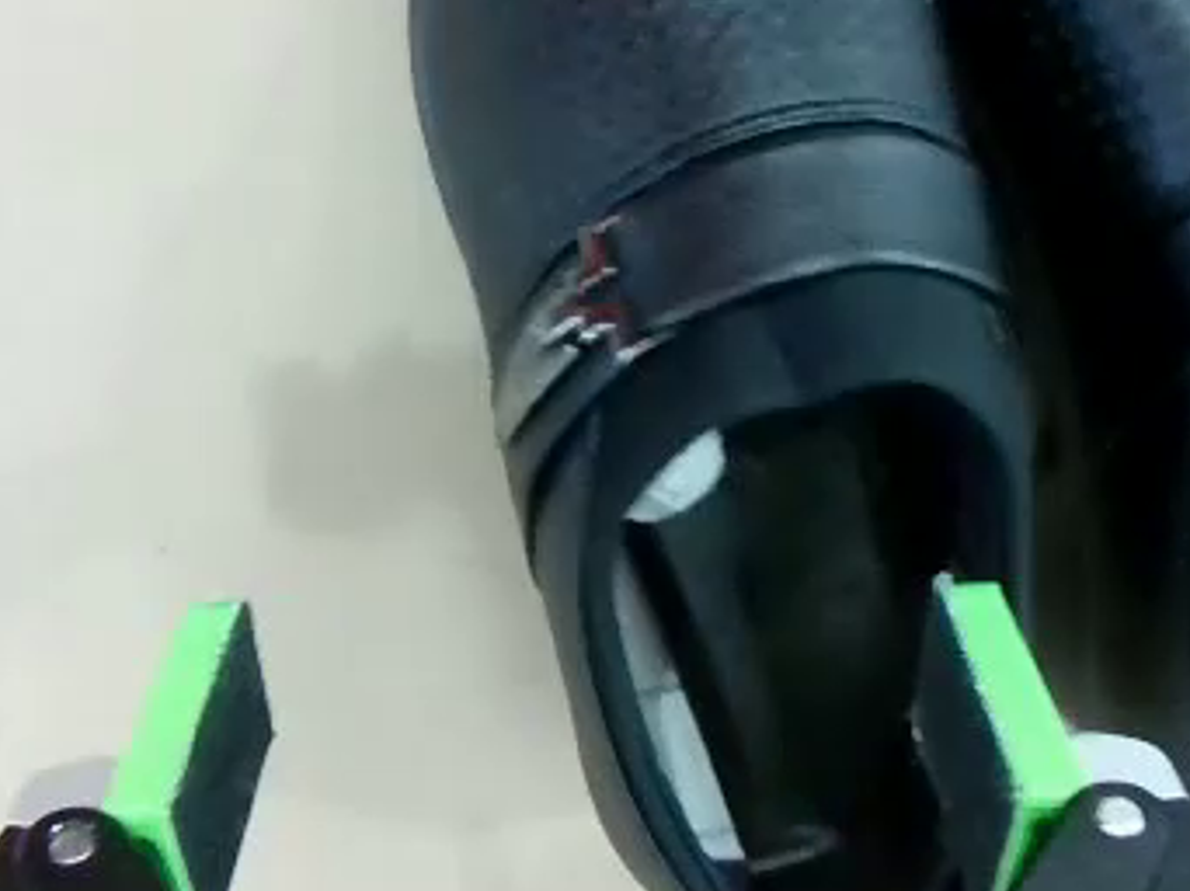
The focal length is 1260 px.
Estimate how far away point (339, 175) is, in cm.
24.2
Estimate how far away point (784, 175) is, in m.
0.177
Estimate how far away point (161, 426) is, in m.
0.243
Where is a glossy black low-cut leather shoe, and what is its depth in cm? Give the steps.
Pixel: (704, 172)
Edges: (481, 307), (978, 186)
Apparent span = sqrt((978 - 481)**2 + (307 - 186)**2) = 512 px
Actual span ~ 8.0 cm
Depth = focal length * actual span / apparent span = 1260 * 8.0 / 512 = 19.7 cm
